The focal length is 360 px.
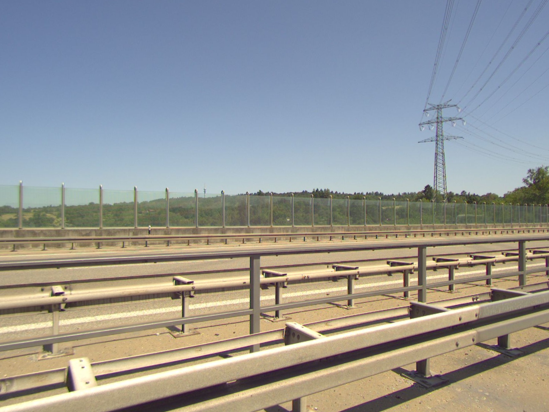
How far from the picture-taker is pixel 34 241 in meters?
19.3

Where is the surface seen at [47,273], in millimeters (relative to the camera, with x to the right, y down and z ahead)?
(-6381, 1809, 9963)

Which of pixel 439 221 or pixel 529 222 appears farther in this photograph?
pixel 529 222

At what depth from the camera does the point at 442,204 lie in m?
39.8

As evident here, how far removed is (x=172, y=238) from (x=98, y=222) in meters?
4.60

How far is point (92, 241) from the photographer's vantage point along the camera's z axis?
20889mm

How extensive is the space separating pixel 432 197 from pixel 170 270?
3438 centimetres

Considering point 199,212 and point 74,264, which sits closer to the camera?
point 74,264

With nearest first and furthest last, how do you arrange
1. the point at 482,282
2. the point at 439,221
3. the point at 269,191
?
the point at 482,282
the point at 269,191
the point at 439,221

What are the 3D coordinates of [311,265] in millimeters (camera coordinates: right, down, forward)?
(582, 921, 5821)

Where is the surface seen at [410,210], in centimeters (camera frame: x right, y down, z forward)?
(1359, 41, 3691)

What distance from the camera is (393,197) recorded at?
3536cm

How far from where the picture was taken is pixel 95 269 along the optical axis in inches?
421

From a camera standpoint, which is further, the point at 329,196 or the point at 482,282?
the point at 329,196

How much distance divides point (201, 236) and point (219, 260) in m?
10.5

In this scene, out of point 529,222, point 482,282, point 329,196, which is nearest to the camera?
point 482,282

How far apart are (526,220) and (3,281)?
5763cm

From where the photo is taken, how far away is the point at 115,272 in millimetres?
10131

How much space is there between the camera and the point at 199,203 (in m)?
24.8

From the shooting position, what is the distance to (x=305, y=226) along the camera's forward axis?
29.5 metres

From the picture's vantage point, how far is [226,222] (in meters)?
25.6

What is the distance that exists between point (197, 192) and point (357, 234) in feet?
50.6

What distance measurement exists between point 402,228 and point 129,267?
28.0 meters
